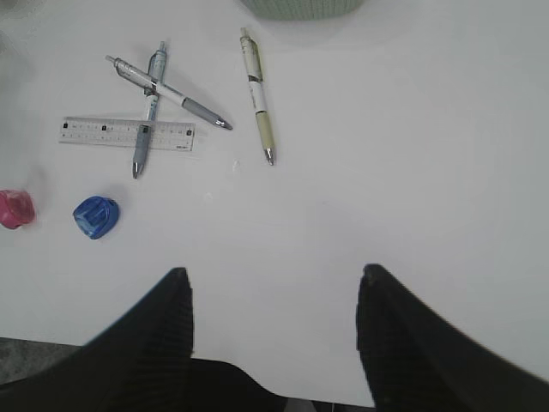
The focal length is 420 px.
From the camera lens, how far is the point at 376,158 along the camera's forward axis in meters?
0.406

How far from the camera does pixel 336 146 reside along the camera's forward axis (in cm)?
41.4

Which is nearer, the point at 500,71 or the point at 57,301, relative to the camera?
the point at 500,71

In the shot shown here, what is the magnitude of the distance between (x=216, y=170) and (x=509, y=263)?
0.286 m

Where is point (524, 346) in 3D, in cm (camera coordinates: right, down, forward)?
(21.3, 13.5, 36.5)

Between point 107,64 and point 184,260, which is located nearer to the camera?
point 184,260

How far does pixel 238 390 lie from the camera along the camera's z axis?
400mm

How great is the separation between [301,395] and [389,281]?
1.081 feet

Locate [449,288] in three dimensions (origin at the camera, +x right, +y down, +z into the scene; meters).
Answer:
(0.155, 0.089, 0.380)

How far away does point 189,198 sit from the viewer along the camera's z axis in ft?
1.417

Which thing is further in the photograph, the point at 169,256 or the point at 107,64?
the point at 107,64

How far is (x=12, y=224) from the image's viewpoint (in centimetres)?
43.1

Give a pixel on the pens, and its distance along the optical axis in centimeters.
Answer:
(257, 94), 42.5 centimeters

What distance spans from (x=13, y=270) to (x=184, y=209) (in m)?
0.201

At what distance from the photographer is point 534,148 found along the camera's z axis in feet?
1.258

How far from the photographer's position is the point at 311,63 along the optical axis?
0.430 meters

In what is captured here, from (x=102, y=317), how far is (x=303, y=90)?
30.7cm

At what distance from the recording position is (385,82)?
16.33 inches
